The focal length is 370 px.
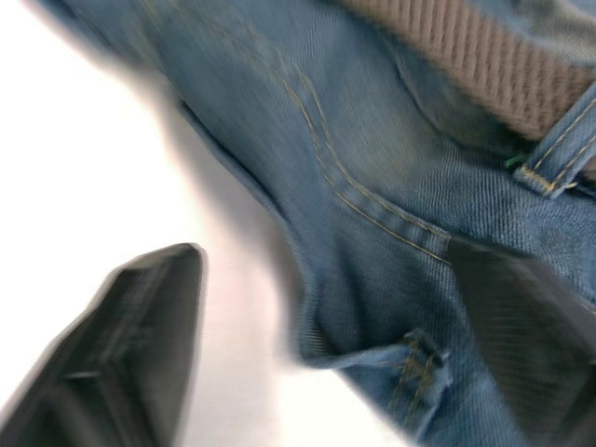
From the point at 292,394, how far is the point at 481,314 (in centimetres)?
5.9

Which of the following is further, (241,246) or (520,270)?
(241,246)

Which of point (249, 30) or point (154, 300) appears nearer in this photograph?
point (154, 300)

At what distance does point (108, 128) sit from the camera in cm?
13.9

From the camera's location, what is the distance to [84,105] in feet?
0.463

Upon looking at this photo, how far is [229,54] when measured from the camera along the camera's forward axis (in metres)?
0.121

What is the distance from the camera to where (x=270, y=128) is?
11.6 cm

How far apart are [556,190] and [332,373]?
3.49 inches

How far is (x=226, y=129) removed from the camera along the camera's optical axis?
122 mm

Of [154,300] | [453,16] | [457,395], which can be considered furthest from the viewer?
[453,16]

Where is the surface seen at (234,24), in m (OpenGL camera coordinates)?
(-0.023, 0.068, -0.126)

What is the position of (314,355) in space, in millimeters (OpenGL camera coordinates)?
(5, -40, -108)

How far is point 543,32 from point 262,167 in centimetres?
12.8

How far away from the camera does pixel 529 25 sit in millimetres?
147

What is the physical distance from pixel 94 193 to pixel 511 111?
14.7cm

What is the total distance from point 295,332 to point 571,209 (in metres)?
0.094

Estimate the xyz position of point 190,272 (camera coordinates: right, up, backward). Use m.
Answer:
(-0.025, -0.012, -0.085)

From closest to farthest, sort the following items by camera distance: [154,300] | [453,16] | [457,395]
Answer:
[154,300] → [457,395] → [453,16]

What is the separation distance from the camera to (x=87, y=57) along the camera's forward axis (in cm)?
14.7

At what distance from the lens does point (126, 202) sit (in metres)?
0.128

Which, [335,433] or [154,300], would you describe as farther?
[335,433]

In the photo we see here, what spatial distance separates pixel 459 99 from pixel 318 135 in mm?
54

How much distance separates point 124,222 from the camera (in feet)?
0.410
